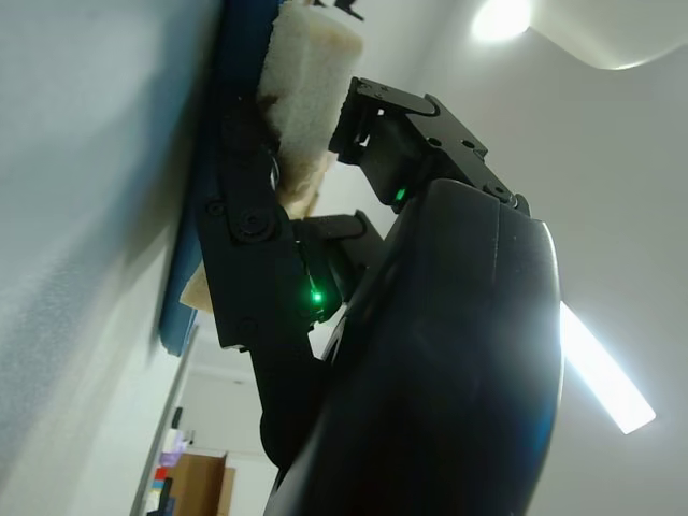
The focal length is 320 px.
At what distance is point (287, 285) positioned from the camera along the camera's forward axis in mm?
76

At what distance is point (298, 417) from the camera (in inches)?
2.60

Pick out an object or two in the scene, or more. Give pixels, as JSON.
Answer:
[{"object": "tray wall", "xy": [210, 173]}, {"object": "bread", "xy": [306, 75]}]

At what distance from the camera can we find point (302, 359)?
0.070m

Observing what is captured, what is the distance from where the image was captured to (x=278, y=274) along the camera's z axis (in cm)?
7.6

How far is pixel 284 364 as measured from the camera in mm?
70
